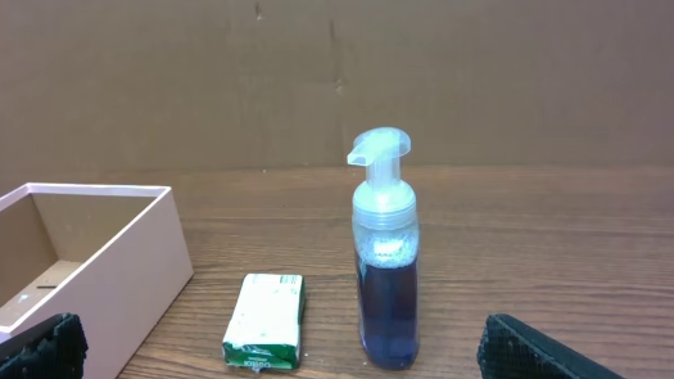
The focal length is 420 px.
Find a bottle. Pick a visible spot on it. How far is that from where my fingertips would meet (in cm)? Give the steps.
Where the fingertips would meet: pixel (275, 337), depth ≈ 9.5 cm
Bottle: pixel (384, 217), depth ≈ 25.6 cm
Ahead = object depth - fingertip depth = 25.6 - 9.5 = 16.1 cm
Right of the fingertips ≈ 6.7 cm
Down from the fingertips ≈ -1.5 cm
Straight-line distance = sqrt(ahead^2 + right^2 + down^2) = sqrt(16.1^2 + 6.7^2 + (-1.5)^2) = 17.5 cm
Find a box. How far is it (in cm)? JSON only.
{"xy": [69, 248], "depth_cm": 48.3}
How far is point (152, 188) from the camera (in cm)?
41.0
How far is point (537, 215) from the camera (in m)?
0.458
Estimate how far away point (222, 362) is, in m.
0.332
